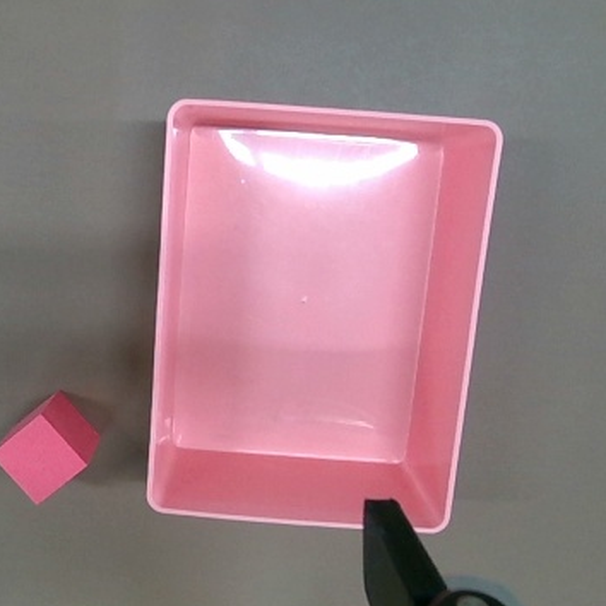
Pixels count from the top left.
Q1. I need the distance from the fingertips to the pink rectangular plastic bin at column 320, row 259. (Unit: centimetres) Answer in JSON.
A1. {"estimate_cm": 44.0}

